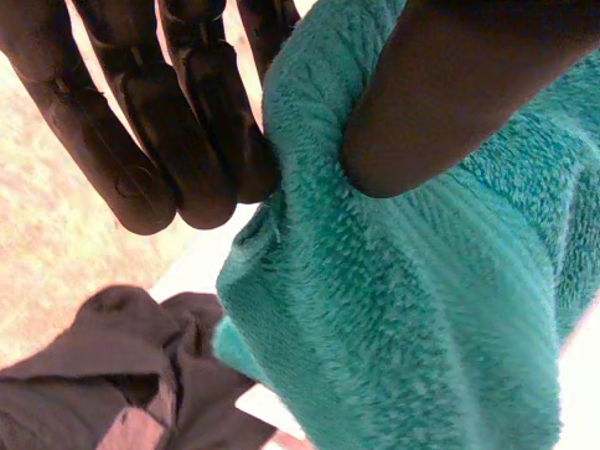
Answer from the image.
1. Could you estimate how far the dark cloth at pixel [102, 428] is from the camera? Tell me briefly.
About 298 mm.
2. Does the camera see the spot at [171, 425] from a shorter distance than the spot at [72, 197]? (yes/no)
Yes.
3. Judge whether the spot at [4, 194] lies more than 380 mm away from the camera. (yes/no)
Yes.
4. The spot at [72, 197] to the dark cloth at pixel [102, 428], how far? Tell me briefly.
Best guess: 384 mm.
